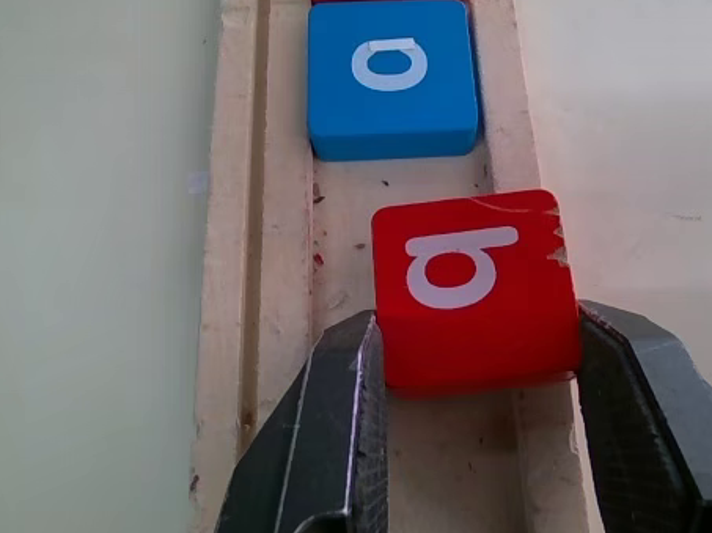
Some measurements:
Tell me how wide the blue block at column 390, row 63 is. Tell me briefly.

Around 3.0 cm across.

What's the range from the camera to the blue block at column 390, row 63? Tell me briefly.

About 11.5 cm from the camera.

